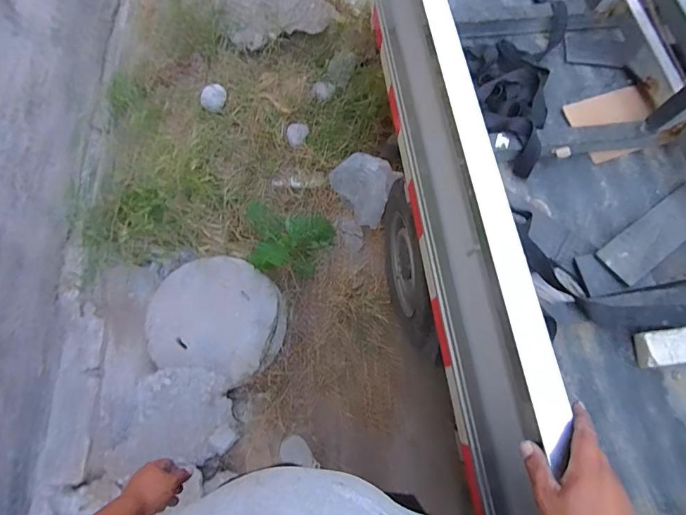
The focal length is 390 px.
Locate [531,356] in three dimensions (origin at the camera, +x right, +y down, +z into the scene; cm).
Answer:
(24.6, 12.9, 51.1)

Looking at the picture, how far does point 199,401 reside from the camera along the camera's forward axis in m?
1.237

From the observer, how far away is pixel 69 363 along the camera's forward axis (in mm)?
1270

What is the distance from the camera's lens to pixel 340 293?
5.042ft

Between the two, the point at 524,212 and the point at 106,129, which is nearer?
the point at 524,212

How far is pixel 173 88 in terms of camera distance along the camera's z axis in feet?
5.652

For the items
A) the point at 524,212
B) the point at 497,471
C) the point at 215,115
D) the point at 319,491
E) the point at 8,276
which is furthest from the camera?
the point at 215,115

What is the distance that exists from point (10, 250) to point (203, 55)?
1155 millimetres

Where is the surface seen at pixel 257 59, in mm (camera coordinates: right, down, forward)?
(-385, -898, 1782)

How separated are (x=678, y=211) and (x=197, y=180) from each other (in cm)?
143.4

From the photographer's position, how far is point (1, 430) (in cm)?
104.6

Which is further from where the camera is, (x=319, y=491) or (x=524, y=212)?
(x=524, y=212)

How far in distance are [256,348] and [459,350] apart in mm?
780

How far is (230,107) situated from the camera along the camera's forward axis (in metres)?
1.715

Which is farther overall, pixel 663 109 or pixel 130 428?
pixel 130 428

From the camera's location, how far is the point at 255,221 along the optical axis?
1.516 meters

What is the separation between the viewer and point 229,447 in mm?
1275

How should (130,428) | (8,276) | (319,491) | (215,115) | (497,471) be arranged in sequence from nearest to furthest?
1. (319,491)
2. (497,471)
3. (8,276)
4. (130,428)
5. (215,115)

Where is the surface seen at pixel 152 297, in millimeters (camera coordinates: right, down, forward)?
(-669, 142, 1397)

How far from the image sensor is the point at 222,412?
1271mm

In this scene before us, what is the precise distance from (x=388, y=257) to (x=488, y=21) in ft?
2.751

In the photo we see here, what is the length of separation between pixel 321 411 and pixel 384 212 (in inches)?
30.37

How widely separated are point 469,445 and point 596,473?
350 mm
